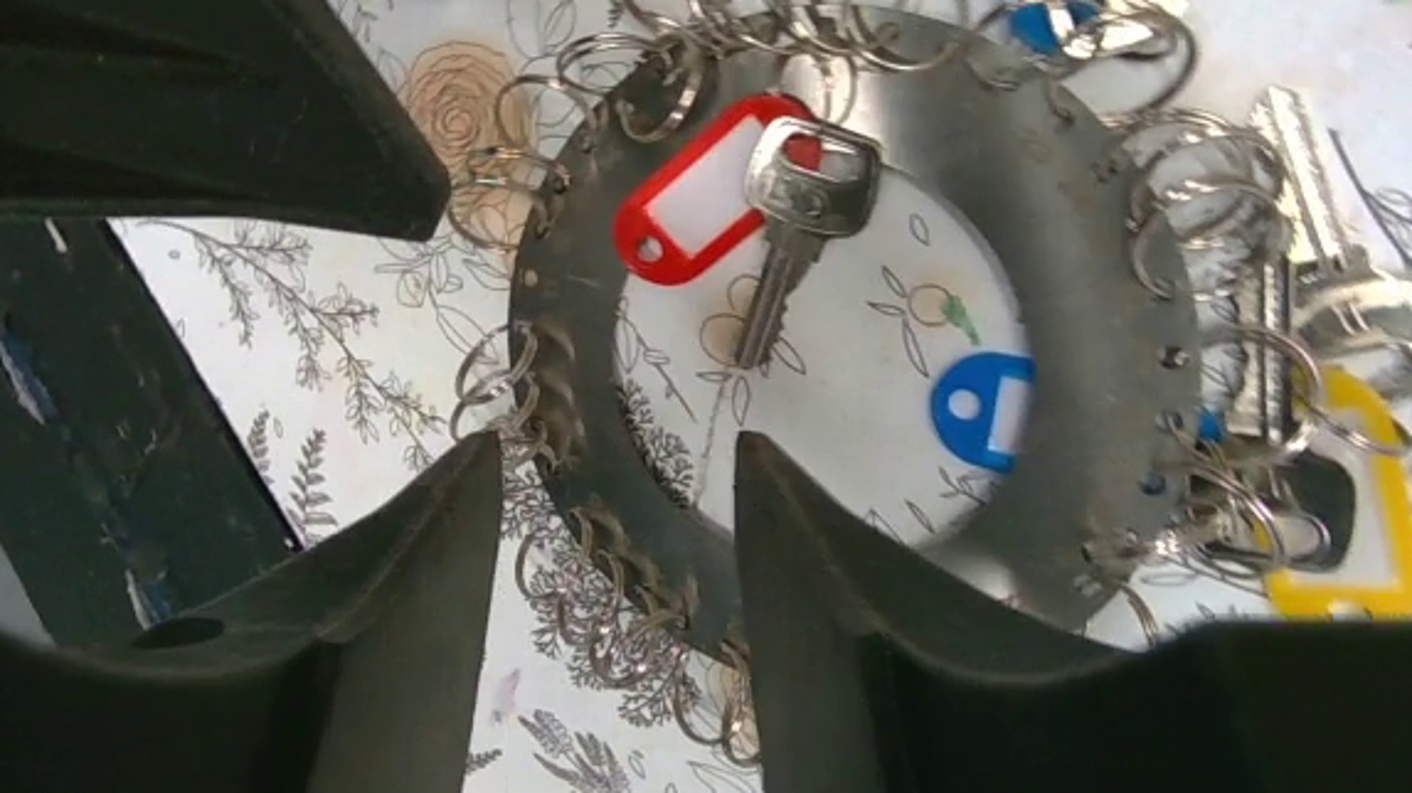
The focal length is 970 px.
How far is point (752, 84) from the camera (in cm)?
19.2
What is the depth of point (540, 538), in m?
0.234
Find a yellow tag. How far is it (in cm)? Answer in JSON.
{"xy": [1304, 594], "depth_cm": 16.6}
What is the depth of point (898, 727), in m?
0.062
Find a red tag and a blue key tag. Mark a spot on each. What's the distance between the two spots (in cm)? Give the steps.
Red tag: at (686, 217), depth: about 20.1 cm
Blue key tag: at (964, 397), depth: about 18.6 cm
Offset in the image plane: about 6.4 cm
Depth offset = 20.1 - 18.6 = 1.5 cm
Straight-line distance = sqrt(offset in the image plane^2 + depth offset^2) = sqrt(6.4^2 + 1.5^2) = 6.6 cm
